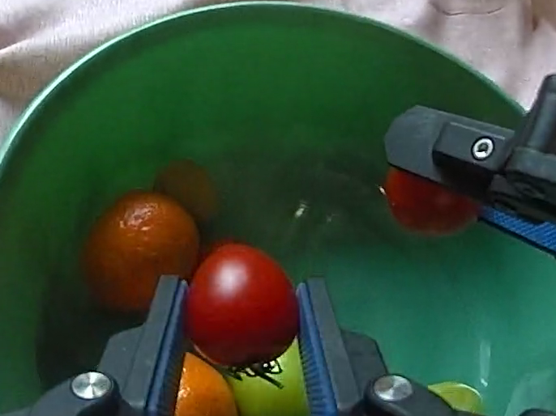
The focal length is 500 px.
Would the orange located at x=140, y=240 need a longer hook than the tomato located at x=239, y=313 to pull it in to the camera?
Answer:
Yes.
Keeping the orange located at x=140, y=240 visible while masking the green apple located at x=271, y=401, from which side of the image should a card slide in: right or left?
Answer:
Right.
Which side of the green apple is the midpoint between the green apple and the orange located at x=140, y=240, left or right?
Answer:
Left.
